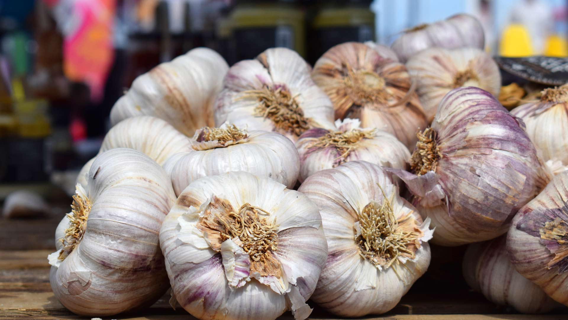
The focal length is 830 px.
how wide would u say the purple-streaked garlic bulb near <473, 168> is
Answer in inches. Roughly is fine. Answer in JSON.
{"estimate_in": 2}
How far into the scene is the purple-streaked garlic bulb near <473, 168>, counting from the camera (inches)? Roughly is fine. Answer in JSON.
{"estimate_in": 12}
